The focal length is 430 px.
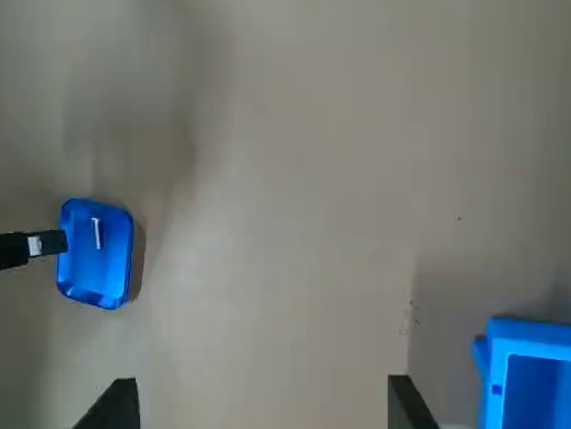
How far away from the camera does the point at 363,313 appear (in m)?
0.373

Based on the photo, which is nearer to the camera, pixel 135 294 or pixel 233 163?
pixel 233 163

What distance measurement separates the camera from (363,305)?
372 millimetres

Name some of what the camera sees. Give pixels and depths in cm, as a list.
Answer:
- screw (96, 233): 42.8 cm
- tray (105, 270): 43.3 cm

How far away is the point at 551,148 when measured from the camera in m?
0.321

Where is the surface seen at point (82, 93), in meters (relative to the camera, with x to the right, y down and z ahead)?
(-0.207, -0.123, 0.437)

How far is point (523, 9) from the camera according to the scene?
0.320 meters

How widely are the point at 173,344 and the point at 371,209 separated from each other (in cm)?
24.4

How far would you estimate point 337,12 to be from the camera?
1.175 ft

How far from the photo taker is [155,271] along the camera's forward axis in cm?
43.0

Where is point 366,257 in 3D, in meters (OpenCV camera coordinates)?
(0.071, 0.038, 0.368)

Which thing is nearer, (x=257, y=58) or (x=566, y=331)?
(x=566, y=331)

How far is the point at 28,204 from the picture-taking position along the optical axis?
0.469 m

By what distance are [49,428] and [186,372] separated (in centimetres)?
20.6

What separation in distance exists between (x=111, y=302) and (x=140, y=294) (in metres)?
0.031

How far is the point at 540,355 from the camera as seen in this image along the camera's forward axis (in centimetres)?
26.5

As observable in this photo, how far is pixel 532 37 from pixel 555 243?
158 mm

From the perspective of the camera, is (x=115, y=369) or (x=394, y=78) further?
(x=115, y=369)
